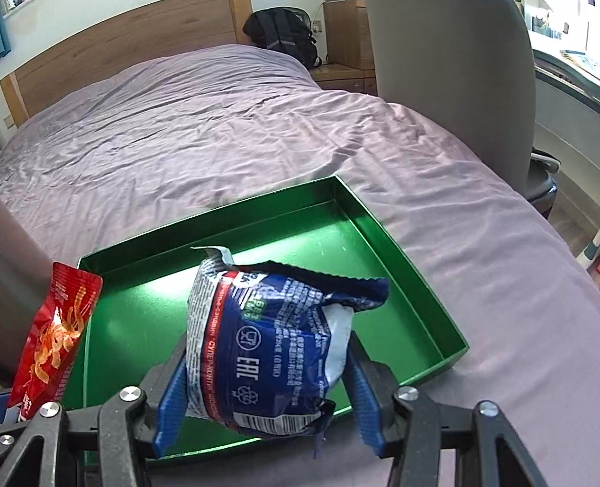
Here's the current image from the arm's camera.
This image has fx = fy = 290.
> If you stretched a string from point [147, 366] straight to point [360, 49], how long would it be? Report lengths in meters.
1.670m
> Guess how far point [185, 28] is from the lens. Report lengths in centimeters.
119.6cm
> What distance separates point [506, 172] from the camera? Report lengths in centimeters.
42.5cm
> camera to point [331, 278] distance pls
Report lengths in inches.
4.0in
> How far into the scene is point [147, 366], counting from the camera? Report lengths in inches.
7.9in
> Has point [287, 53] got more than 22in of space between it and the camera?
Yes
